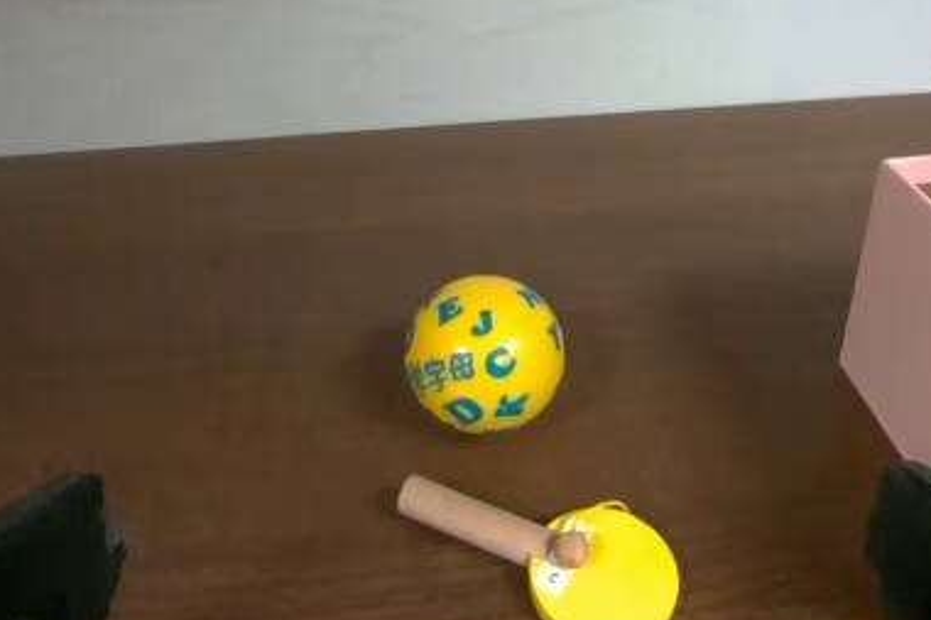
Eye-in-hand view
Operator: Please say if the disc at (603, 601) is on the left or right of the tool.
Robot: right
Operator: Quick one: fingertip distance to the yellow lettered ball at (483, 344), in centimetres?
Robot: 22.6 centimetres
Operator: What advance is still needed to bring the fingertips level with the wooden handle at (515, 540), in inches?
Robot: 5.1 inches
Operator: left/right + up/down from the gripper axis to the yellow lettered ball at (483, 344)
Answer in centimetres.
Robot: 0.7 centimetres to the left, then 11.1 centimetres down
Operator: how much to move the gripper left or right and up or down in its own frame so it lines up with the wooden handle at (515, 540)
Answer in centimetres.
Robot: 0.6 centimetres to the right, then 14.6 centimetres down
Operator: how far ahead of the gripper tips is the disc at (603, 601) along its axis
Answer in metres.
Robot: 0.106 metres
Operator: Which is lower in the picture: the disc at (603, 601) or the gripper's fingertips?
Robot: the disc at (603, 601)
